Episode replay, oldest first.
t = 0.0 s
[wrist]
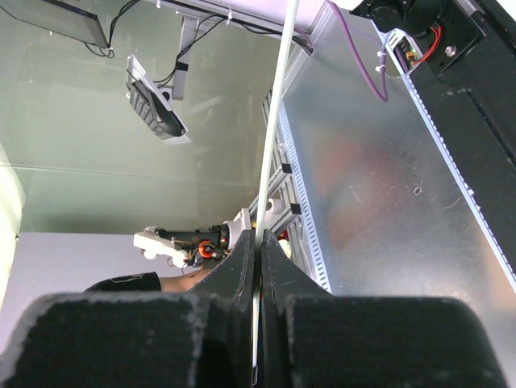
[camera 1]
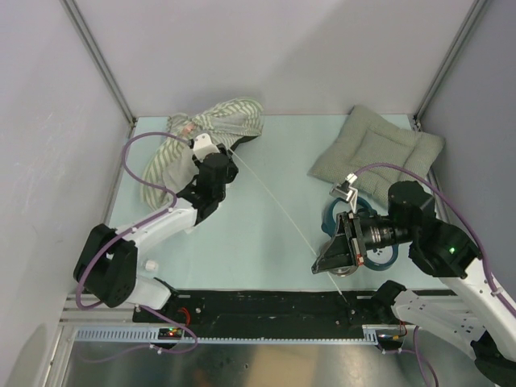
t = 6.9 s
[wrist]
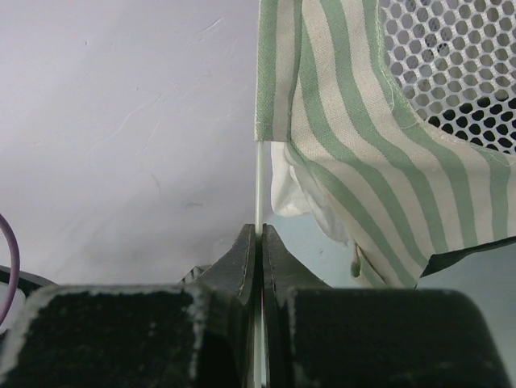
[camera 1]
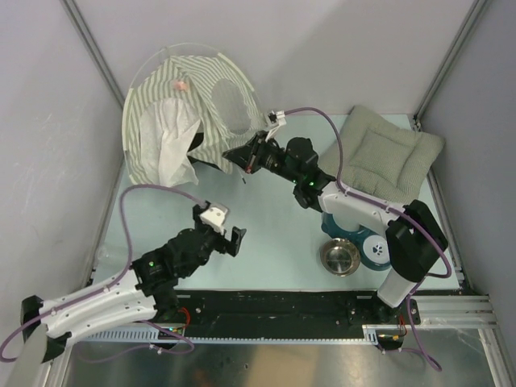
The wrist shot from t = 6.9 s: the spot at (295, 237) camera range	59 centimetres
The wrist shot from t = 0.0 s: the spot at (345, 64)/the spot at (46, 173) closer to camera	the spot at (345, 64)
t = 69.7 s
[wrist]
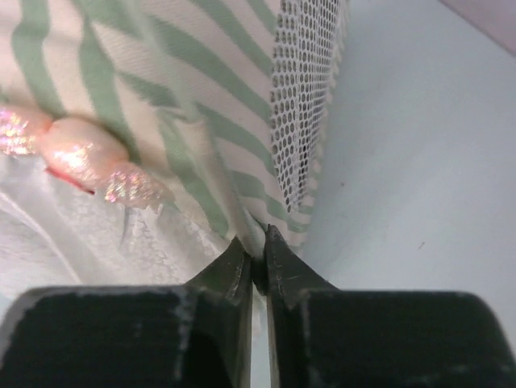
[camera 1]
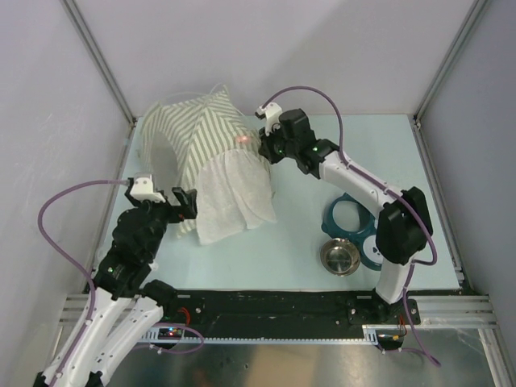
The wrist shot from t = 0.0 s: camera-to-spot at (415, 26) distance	46 centimetres
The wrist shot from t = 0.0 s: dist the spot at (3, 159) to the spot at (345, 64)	149 centimetres
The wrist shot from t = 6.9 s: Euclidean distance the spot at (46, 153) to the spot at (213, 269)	58 centimetres
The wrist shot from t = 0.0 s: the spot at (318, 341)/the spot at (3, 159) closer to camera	the spot at (318, 341)
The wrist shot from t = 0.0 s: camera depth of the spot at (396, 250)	52 centimetres
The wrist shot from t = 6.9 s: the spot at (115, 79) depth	53 centimetres
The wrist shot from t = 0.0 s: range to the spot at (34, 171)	147 centimetres
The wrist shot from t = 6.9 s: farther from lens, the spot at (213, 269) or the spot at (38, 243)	the spot at (38, 243)
